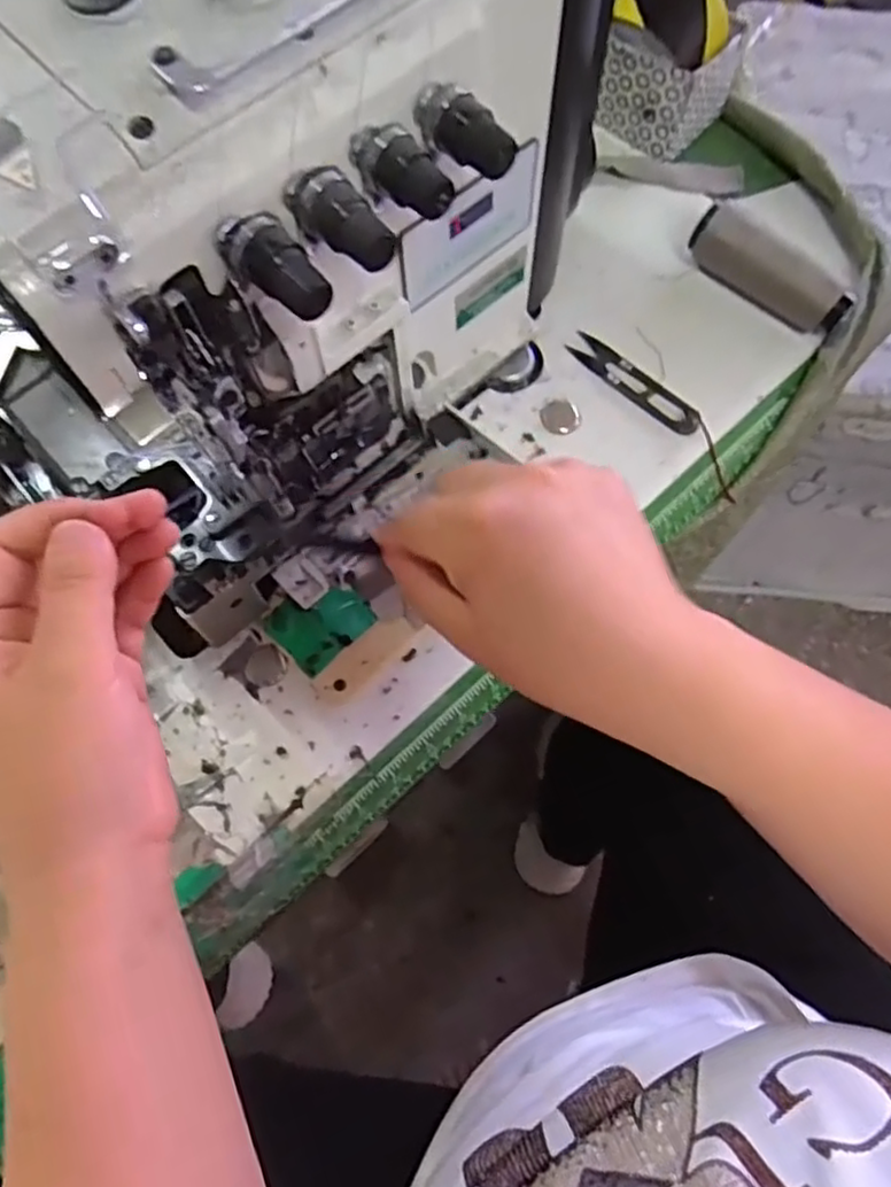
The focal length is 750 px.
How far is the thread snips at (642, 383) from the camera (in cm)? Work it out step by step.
Endpoints: (568, 345), (691, 434)
Actual size ≈ 9.8 cm
Size in the image = √((691 - 568)² + (434 - 345)²) = 152 px
Depth = focal length × actual size / size in the image = 750 × 9.8 / 152 = 48.4 cm
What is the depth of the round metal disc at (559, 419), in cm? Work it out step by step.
Endpoints: (539, 417), (580, 417)
Actual size ≈ 2.6 cm
Size in the image = 580 - 539 = 41 px
Depth = focal length × actual size / size in the image = 750 × 2.6 / 41 = 47.6 cm
